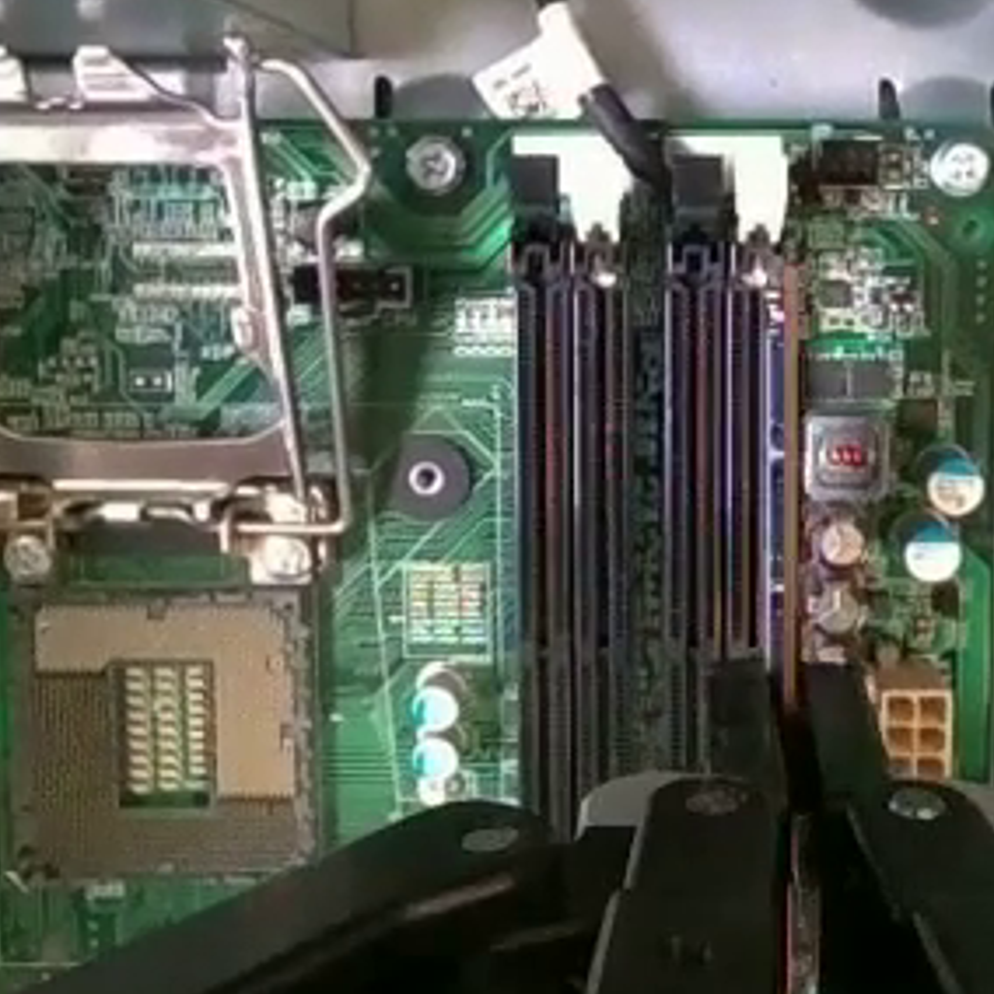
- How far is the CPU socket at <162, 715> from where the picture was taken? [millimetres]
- approx. 194 millimetres
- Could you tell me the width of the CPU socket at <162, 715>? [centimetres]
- approx. 4.1 centimetres
